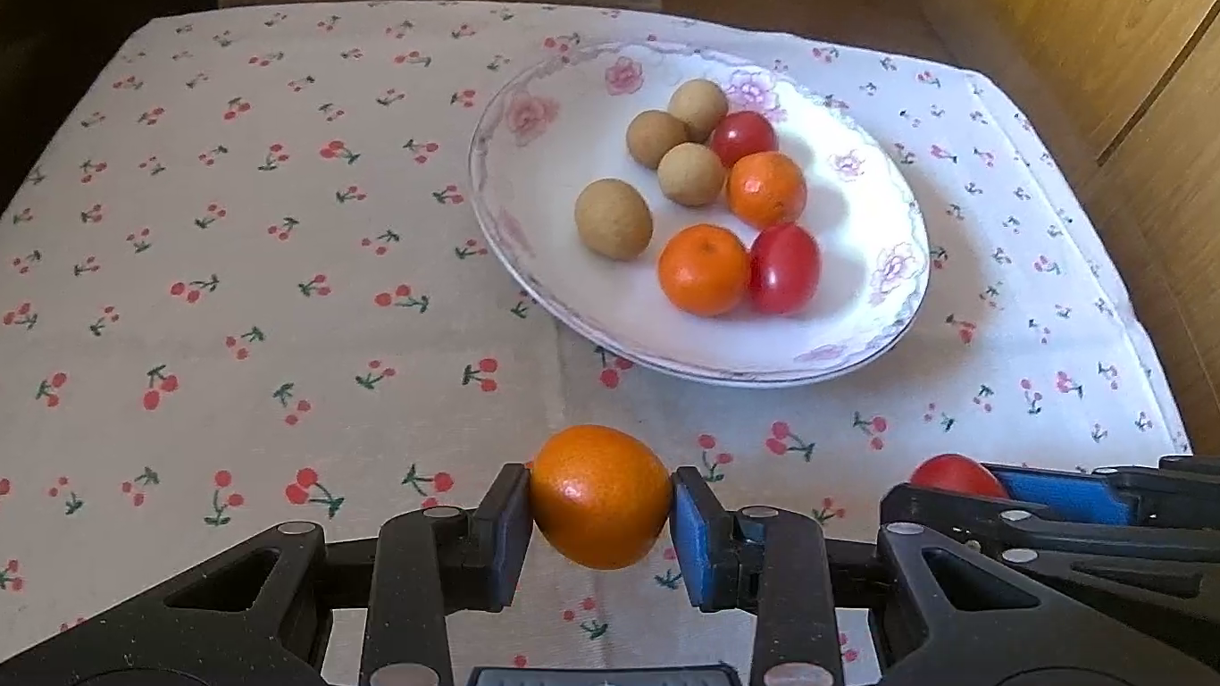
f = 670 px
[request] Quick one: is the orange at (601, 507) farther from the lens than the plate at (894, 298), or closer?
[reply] closer
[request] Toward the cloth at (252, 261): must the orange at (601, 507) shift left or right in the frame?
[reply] left
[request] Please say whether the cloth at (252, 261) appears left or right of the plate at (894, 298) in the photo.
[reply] left
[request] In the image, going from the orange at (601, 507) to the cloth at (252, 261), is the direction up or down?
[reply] up
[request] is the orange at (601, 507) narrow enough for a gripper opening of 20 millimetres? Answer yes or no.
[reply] no
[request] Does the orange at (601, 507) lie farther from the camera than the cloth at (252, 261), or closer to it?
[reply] closer
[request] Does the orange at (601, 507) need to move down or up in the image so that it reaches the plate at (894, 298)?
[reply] up
